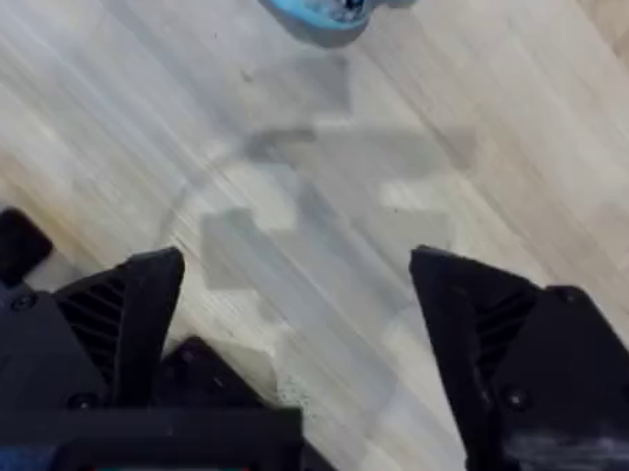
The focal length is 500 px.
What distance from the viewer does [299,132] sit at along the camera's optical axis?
37.4 cm

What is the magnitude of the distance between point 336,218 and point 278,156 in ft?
0.215

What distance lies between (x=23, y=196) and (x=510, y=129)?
14.67 inches

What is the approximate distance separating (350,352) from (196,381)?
0.418 ft

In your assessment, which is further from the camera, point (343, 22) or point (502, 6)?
point (502, 6)

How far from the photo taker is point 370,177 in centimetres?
38.5

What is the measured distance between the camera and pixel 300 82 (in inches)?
14.37

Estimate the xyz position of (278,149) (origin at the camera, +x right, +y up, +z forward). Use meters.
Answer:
(-0.027, 0.065, 0.376)

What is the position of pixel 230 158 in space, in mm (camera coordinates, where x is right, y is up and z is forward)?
(-63, 59, 375)

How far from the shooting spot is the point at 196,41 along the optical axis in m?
0.354

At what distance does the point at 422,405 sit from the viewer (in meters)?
0.438

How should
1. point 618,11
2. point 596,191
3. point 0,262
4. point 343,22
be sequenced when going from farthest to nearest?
point 596,191 → point 618,11 → point 0,262 → point 343,22

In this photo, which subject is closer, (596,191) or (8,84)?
(8,84)

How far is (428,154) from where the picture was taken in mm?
383

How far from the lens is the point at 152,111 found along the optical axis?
0.364 metres

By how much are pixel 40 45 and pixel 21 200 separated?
0.380ft

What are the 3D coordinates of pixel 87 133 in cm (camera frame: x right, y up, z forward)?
(-16.9, 7.6, 36.5)

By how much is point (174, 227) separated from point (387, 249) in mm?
168

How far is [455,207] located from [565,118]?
0.340 ft

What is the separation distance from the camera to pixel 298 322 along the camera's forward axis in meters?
0.411

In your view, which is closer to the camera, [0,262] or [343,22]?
[343,22]

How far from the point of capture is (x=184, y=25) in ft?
1.151

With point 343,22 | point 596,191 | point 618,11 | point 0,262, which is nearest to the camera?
point 343,22
